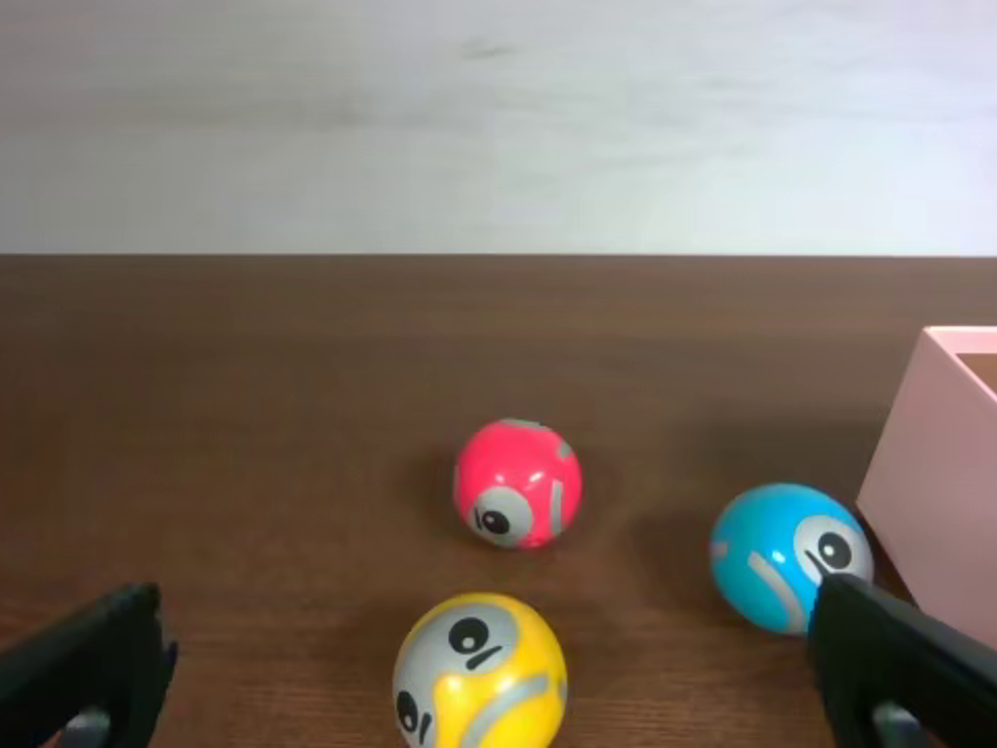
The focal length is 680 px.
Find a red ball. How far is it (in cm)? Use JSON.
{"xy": [520, 474], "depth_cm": 29.0}
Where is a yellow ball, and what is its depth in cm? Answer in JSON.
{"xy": [482, 672], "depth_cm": 20.2}
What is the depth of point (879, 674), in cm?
7.9
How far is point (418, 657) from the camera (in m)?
0.210
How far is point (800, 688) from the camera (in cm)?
25.6
